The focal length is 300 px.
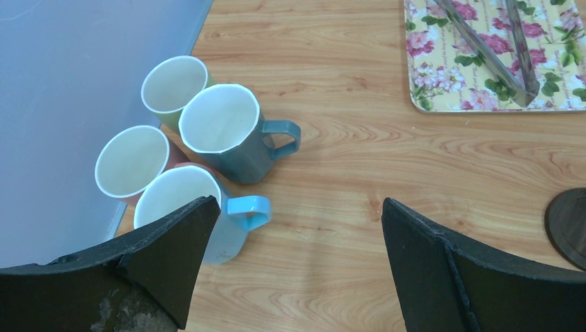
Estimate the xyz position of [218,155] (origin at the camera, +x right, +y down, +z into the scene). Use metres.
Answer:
(-0.075, -0.012, 0.281)

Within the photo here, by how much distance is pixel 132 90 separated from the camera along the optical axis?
45.2 centimetres

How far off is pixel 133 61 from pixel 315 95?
0.922ft

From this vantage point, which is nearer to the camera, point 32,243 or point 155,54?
point 32,243

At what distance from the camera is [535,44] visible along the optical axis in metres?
0.390

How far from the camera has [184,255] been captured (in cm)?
11.4

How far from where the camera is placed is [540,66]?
0.376m

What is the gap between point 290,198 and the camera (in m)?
0.366

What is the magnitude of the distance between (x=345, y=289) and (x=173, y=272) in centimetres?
24.7

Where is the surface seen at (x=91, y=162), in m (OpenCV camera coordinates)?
(-0.280, -0.009, 0.400)

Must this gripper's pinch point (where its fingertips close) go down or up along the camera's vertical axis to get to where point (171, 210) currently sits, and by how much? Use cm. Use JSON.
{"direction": "down", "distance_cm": 2.4}

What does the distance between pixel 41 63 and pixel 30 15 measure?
48 mm

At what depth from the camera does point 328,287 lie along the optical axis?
1.041 feet

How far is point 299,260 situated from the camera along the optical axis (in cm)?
33.4

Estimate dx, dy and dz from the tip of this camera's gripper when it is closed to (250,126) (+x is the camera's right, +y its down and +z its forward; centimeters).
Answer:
(-5.2, -6.4, 18.1)

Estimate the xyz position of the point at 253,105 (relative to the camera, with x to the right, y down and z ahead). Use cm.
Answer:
(-4.4, -6.3, 29.8)

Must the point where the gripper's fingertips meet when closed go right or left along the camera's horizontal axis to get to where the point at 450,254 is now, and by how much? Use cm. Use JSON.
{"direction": "right", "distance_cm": 4.5}

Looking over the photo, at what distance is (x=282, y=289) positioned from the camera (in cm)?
32.4

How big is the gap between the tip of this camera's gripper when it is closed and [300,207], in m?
0.212

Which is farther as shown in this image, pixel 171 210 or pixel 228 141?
pixel 228 141

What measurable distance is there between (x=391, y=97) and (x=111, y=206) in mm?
430

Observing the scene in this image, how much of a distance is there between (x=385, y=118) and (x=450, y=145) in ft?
0.281

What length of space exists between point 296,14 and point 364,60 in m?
0.155

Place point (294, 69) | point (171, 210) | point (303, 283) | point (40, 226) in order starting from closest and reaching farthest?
point (171, 210), point (303, 283), point (40, 226), point (294, 69)

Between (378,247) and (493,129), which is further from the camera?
(493,129)

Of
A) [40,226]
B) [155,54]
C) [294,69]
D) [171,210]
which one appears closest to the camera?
[171,210]

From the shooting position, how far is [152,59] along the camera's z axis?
1.585 ft
